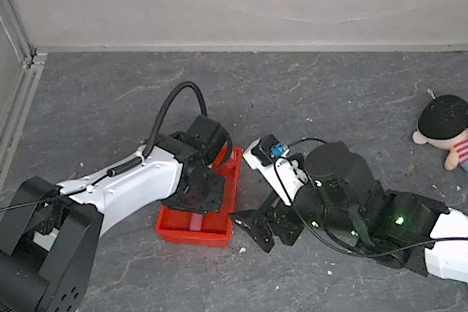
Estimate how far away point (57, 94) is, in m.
1.150
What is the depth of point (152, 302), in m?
0.849
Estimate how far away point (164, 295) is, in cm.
85.7
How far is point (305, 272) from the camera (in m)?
0.883
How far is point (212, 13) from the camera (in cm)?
119.0
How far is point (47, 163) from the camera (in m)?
1.040
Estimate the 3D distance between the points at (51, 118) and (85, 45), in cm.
23.3
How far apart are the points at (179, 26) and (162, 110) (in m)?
0.520
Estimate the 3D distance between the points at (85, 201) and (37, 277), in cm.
8.2
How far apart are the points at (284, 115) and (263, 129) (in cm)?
5.8
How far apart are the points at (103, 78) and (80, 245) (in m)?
0.749
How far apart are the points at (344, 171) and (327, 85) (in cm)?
63.1
